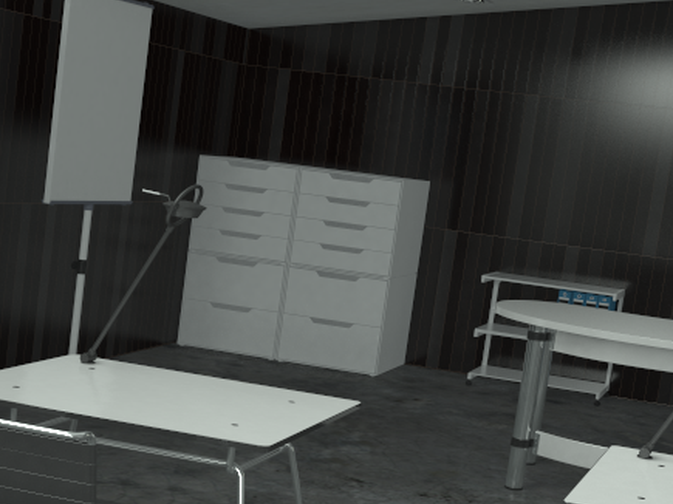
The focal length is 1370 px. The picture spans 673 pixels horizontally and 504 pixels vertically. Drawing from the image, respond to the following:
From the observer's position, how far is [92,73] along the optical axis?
6.35m

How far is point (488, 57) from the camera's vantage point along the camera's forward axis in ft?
27.5

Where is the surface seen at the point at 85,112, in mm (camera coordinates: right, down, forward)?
(-1127, -630, 6347)

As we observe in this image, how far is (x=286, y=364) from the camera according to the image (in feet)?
26.9

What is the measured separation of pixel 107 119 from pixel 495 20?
2855 millimetres

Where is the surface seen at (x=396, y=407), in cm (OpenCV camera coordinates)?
(32, 82, 720)

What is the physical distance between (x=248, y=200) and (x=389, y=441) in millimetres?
2393

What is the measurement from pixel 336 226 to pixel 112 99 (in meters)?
2.48

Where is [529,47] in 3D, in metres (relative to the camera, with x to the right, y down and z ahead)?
(1.17, -1.24, 8.30)

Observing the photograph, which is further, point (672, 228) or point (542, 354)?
point (672, 228)

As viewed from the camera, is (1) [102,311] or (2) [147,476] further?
(1) [102,311]

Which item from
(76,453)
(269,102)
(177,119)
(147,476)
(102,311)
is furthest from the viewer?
(269,102)

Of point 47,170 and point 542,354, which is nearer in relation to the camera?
point 542,354

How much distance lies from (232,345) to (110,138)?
2.16 metres

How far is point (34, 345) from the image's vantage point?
700 cm

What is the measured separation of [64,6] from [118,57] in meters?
0.45

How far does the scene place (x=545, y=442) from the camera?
559 cm

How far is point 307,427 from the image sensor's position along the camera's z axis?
3.39 m

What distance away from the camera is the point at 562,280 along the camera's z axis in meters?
8.28

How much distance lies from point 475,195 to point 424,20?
44.3 inches

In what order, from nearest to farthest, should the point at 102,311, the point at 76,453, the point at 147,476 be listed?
the point at 76,453
the point at 147,476
the point at 102,311

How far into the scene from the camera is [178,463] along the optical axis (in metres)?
5.56

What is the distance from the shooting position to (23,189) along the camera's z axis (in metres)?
6.69
